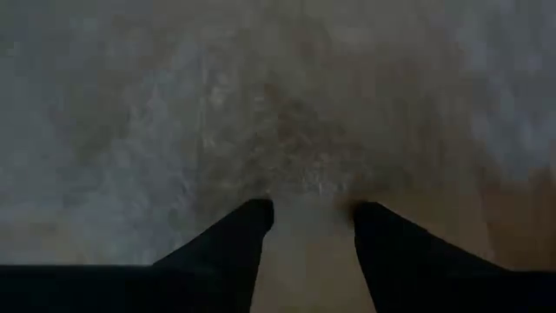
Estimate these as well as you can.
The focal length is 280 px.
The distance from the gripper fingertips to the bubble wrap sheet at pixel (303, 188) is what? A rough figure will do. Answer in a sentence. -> The bubble wrap sheet at pixel (303, 188) lies roughly 13 mm from the fingertips.
